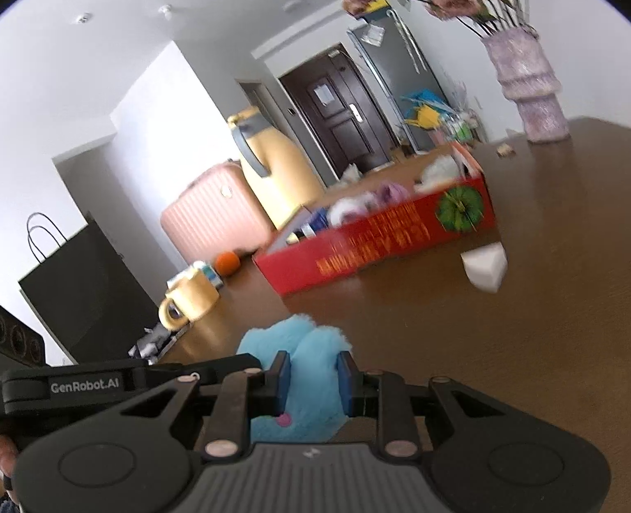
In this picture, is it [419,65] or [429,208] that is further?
[419,65]

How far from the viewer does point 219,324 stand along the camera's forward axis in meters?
0.503

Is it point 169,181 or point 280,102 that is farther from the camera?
point 280,102

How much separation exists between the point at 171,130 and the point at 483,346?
3.502 m

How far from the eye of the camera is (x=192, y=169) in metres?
3.068

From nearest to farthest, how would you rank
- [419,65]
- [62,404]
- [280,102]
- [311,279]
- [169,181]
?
[62,404]
[311,279]
[419,65]
[169,181]
[280,102]

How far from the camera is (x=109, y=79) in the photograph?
2226mm

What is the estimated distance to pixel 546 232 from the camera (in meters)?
0.254

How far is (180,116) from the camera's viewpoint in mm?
2786

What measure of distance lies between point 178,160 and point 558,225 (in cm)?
347.7

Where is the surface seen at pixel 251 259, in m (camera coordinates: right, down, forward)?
(-0.161, 0.008, 0.755)

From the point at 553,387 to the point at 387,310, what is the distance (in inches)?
7.22

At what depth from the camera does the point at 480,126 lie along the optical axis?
5.744ft

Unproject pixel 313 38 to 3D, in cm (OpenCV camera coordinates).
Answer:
(-2.9, -345.8, 393.3)

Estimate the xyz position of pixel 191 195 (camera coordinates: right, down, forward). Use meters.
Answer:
(-0.316, -0.161, 0.731)

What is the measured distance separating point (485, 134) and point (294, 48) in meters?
3.706

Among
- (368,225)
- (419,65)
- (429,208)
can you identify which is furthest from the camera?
(419,65)

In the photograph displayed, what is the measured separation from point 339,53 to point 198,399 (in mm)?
5099

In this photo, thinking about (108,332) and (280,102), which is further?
(280,102)

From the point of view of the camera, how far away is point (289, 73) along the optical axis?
432.7 cm

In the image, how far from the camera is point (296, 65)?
4.226m

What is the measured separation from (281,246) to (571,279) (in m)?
0.412

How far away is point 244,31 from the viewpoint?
121.55 inches
